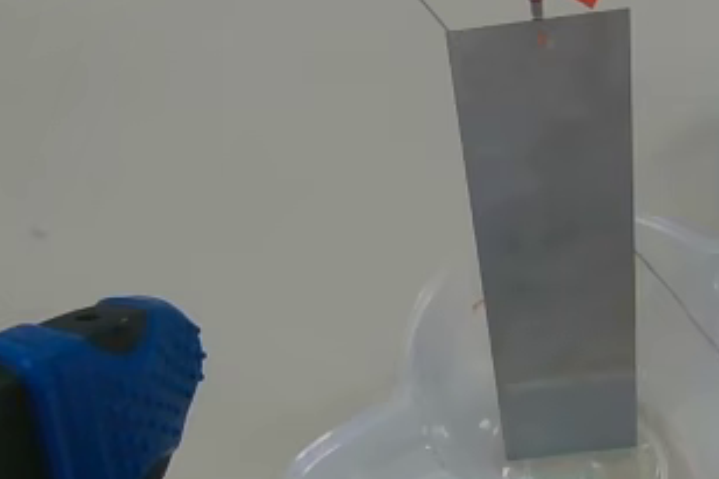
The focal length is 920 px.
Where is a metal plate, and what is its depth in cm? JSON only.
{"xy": [538, 82], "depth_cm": 22.4}
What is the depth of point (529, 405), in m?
0.288
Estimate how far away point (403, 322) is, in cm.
34.5
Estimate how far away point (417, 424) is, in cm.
24.3
